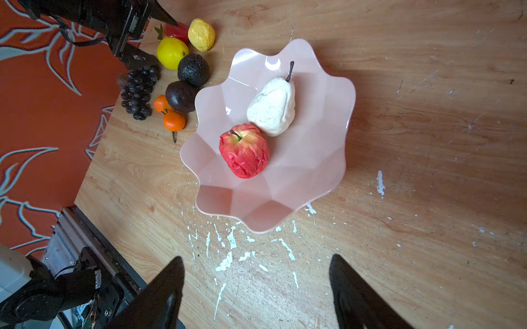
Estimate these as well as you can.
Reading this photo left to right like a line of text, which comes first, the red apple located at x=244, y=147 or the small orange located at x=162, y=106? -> the small orange
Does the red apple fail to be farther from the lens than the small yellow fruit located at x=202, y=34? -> yes
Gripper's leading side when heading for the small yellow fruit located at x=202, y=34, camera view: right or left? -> left
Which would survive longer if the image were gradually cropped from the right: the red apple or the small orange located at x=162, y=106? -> the small orange
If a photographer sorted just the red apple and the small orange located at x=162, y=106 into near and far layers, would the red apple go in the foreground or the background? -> the foreground
